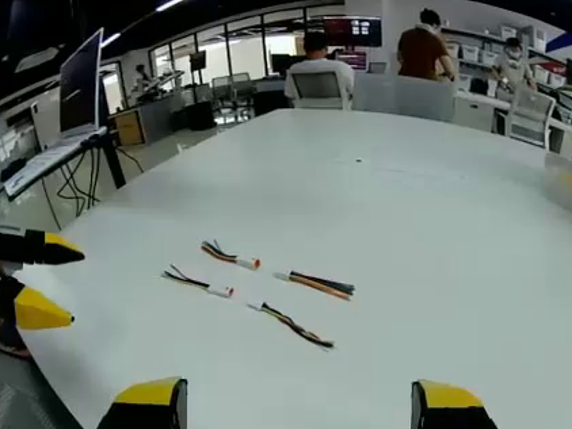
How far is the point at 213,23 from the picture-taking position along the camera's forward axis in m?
5.083

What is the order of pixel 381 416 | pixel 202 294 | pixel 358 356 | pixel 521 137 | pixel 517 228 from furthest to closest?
pixel 521 137 → pixel 517 228 → pixel 202 294 → pixel 358 356 → pixel 381 416

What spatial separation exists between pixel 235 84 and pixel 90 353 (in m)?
5.799

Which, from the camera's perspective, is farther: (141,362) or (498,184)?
(498,184)

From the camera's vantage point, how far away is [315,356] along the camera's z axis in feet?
0.678

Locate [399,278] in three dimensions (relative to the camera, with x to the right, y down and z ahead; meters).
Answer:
(0.117, 0.063, 0.274)

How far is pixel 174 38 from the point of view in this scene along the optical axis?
17.367ft

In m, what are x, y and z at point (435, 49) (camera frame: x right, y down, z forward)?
(1.267, -1.511, 1.952)

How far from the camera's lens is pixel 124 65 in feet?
16.551

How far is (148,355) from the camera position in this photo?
216 mm

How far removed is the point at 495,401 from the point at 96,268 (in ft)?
1.591

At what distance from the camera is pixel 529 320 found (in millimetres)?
195

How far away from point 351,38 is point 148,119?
352.6cm

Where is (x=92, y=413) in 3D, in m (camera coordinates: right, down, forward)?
(-0.172, 0.162, 0.159)

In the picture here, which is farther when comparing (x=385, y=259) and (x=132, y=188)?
(x=132, y=188)

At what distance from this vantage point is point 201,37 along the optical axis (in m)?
5.270

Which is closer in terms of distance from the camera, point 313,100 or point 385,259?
point 385,259

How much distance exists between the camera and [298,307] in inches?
10.00

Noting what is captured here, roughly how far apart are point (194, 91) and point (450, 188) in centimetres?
562.7

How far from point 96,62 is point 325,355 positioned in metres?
0.693

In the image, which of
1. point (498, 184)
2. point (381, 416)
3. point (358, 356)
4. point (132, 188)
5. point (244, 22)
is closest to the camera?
point (381, 416)

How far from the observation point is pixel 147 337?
0.767ft

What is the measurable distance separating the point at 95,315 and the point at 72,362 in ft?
0.216
